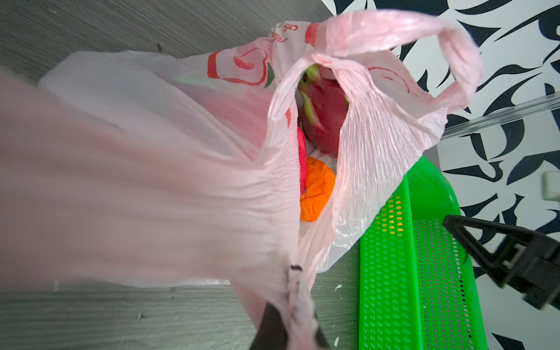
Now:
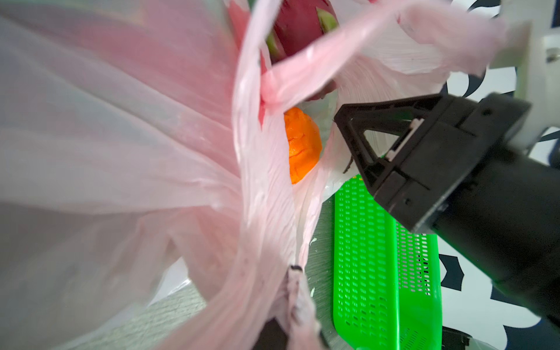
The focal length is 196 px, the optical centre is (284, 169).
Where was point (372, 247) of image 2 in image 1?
[395, 293]
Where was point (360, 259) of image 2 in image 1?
[384, 305]
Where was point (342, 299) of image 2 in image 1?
[368, 348]
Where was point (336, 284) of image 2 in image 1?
[361, 332]
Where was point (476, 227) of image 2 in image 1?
moved
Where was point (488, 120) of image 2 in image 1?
moved
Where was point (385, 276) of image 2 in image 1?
[409, 323]
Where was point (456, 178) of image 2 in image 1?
moved
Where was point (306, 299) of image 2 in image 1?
on the gripper
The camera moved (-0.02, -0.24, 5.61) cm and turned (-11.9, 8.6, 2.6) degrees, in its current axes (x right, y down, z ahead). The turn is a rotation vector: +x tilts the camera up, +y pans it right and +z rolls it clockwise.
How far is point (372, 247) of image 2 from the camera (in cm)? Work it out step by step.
Match in image 1: (395, 293)
Lens distortion: small, but non-square pixels can throw off triangulation
Depth ≈ 24.1 cm
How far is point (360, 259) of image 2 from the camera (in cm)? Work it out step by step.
Match in image 1: (384, 305)
Lens distortion: small, but non-square pixels can throw off triangulation
Depth ≈ 25.3 cm
